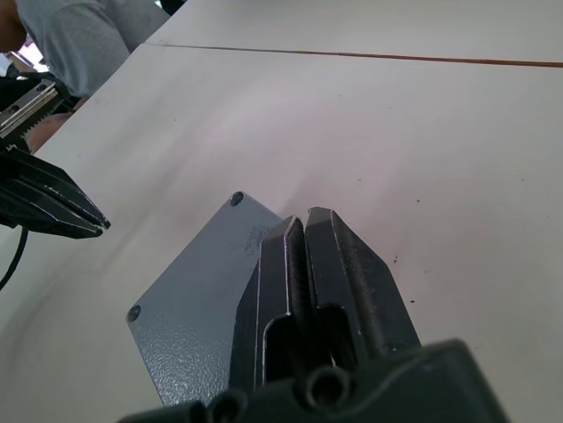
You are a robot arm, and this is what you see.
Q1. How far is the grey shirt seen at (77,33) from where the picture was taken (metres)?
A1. 0.783m

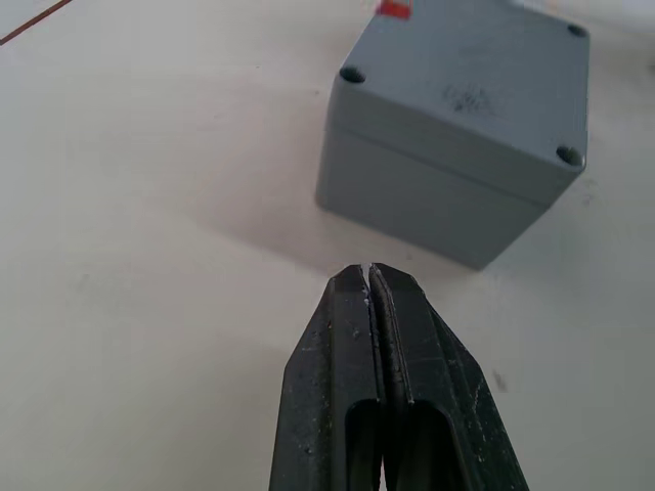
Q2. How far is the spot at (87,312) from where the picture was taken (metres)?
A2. 0.120m

